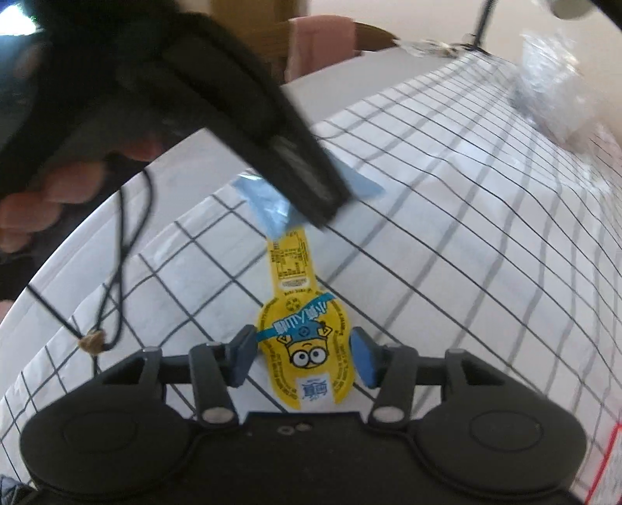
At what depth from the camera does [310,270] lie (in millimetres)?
152

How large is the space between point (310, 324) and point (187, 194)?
16.6 centimetres

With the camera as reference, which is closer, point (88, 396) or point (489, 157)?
point (88, 396)

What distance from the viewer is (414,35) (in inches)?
25.51

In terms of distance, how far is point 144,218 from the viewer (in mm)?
216

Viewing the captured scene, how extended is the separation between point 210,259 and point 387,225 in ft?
0.440

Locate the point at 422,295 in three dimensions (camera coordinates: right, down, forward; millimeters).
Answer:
(81, 21, 189)

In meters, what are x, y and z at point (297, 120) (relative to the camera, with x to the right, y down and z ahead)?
(-0.002, -0.037, 0.067)

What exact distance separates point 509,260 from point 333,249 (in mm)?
154

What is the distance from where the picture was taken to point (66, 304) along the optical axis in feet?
0.567

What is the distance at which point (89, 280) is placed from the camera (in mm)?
185

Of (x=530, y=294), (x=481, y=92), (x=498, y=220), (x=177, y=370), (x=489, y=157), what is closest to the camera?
(x=177, y=370)

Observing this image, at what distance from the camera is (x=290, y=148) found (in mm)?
73

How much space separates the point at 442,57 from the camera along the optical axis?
0.479m

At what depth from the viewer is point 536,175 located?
25.7cm

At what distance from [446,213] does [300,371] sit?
0.575 ft

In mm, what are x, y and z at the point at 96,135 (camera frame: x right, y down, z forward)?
(-65, -41, 66)

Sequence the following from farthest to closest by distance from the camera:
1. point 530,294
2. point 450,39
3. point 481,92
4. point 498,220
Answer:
1. point 450,39
2. point 481,92
3. point 498,220
4. point 530,294

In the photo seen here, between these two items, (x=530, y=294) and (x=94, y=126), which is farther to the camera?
(x=530, y=294)

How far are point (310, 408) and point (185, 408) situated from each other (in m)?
0.075

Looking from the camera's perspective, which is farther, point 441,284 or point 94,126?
point 441,284

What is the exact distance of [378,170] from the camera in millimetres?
239

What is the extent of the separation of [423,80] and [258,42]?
1.124ft
